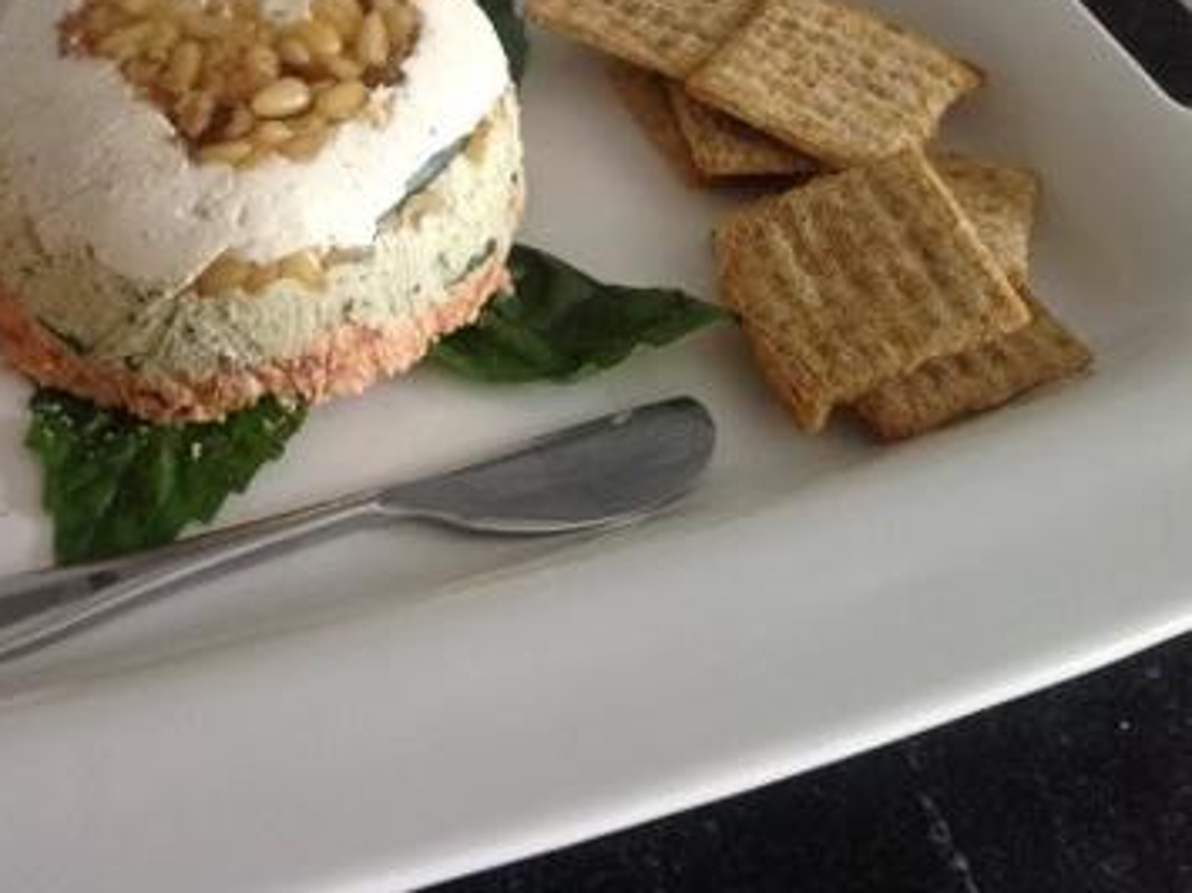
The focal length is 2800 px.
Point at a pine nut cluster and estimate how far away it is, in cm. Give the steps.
Pixel: (253, 21)
Endpoints: (65, 21), (418, 21)
Size in the image = 418 − 65 = 353 px
Actual size ≈ 6.0 cm
Distance from the camera = focal length × actual size / size in the image = 2800 × 6.0 / 353 = 47.6 cm
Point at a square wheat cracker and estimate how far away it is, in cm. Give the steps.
Pixel: (857, 283)
Endpoints: (726, 303), (992, 260)
Size in the image = √((992 − 726)² + (303 − 260)²) = 269 px
Actual size ≈ 4.6 cm
Distance from the camera = focal length × actual size / size in the image = 2800 × 4.6 / 269 = 47.9 cm
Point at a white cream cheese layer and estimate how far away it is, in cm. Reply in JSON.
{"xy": [209, 206], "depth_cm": 45.9}
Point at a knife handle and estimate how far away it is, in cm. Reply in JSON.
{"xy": [92, 589], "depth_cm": 45.2}
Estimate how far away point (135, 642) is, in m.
0.456
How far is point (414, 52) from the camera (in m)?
0.475
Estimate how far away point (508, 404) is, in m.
0.497
